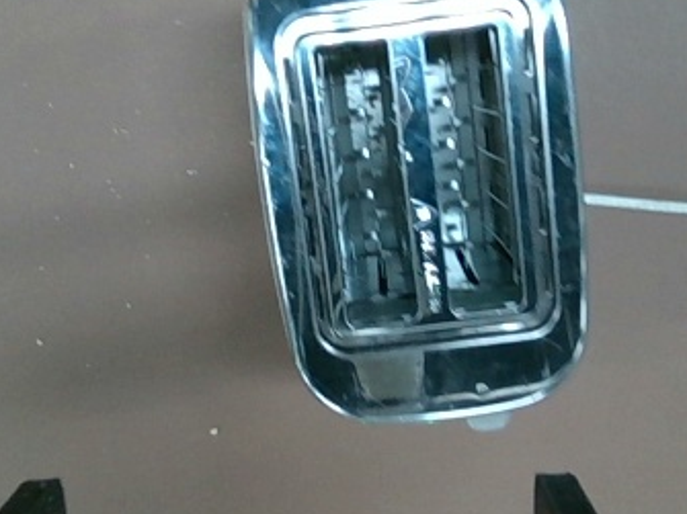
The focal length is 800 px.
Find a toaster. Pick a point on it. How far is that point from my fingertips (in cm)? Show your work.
Where the fingertips would meet: pixel (301, 490), depth ≈ 16.4 cm
Toaster: pixel (415, 248), depth ≈ 38.8 cm
Forward = object depth - fingertip depth = 38.8 - 16.4 = 22.4 cm
Right of the fingertips ≈ 4.1 cm
Down from the fingertips ≈ -3.7 cm
Total distance = √(forward² + right² + down²) = √(22.4² + 4.1² + (-3.7)²) = 23.1 cm
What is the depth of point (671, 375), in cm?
57.9
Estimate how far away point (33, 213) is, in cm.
56.8
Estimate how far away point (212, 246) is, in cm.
57.1
